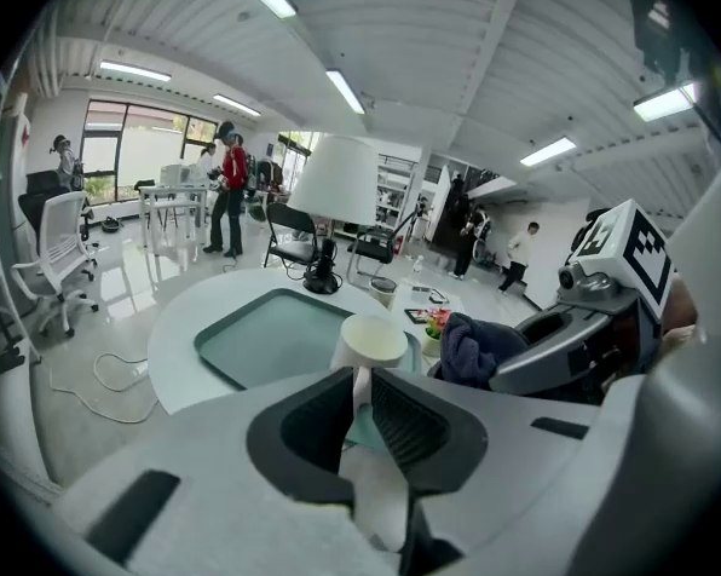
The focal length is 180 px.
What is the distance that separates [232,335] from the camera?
26.1cm

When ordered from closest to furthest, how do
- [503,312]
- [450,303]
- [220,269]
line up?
1. [450,303]
2. [220,269]
3. [503,312]

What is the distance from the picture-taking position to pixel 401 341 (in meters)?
0.211

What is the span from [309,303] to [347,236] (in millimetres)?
3699

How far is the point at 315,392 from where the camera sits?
0.075 metres

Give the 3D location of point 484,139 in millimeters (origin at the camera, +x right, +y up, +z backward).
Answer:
(2153, 2557, -2237)

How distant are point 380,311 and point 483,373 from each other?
347 mm

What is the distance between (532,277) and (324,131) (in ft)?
18.869

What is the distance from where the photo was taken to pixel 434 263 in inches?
158.55

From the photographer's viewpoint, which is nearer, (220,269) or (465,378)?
(465,378)

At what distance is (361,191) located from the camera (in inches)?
13.21

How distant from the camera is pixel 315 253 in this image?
1.335 metres

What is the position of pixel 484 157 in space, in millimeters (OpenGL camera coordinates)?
(2530, 2636, -2786)

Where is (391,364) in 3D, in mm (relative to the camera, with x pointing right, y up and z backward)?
(33, -82, -186)

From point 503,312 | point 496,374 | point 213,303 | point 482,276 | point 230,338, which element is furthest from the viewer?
point 482,276

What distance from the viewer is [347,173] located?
314 millimetres

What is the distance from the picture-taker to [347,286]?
541 millimetres

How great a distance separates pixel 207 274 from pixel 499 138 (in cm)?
450.6

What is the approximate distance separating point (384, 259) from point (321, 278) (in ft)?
4.554

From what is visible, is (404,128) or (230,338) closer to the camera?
(230,338)

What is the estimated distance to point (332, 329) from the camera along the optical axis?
13.59 inches

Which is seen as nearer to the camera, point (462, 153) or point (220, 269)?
point (220, 269)

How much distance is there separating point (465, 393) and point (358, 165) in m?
0.382
